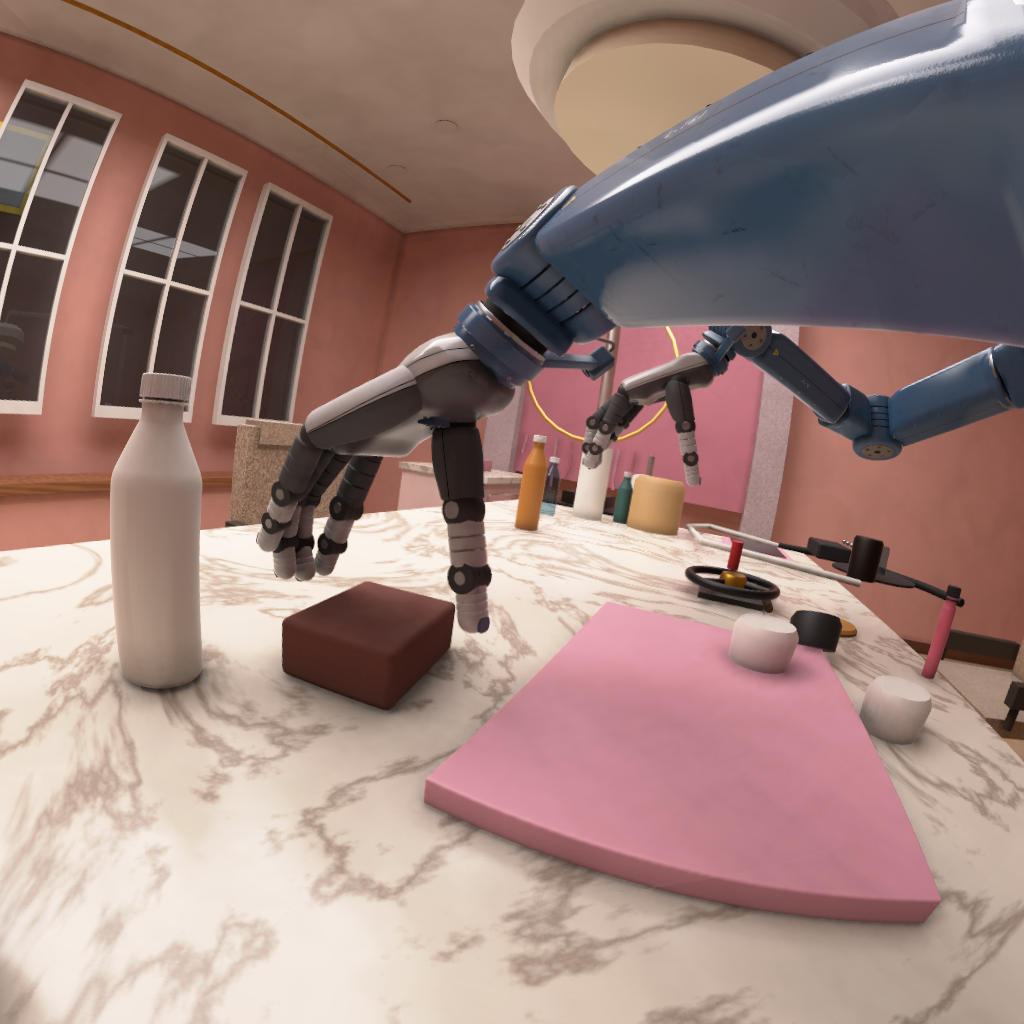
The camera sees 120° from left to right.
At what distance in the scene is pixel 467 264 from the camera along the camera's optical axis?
4.25 meters

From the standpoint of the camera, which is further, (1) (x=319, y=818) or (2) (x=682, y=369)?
(2) (x=682, y=369)

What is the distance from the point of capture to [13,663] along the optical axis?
0.725ft

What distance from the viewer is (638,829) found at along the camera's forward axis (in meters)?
0.21

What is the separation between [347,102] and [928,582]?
17.674ft

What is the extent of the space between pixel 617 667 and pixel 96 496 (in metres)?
2.93

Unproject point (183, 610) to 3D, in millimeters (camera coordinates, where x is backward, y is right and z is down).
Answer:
(-283, -228, 68)

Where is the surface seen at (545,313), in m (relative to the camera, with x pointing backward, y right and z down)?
(-0.283, 0.021, -0.122)

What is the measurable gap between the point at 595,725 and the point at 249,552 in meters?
0.56

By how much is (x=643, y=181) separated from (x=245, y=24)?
3111 mm

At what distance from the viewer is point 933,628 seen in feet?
9.24

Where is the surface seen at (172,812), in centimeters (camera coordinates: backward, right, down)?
(-17.5, -17.3, 15.3)

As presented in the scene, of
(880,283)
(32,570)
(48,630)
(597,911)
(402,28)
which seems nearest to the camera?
(880,283)

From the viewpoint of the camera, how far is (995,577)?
2.56 m

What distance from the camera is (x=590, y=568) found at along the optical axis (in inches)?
35.88

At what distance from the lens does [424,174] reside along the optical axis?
3243 millimetres

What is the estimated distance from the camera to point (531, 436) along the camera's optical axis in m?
3.87

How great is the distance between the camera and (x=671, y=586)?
0.86 meters

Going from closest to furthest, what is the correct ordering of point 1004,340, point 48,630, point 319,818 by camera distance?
point 1004,340 → point 319,818 → point 48,630

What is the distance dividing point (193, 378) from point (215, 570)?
2.88 meters

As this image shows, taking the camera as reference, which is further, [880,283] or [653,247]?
[653,247]

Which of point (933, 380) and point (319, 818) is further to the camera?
point (933, 380)

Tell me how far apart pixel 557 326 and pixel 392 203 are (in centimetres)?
459.1
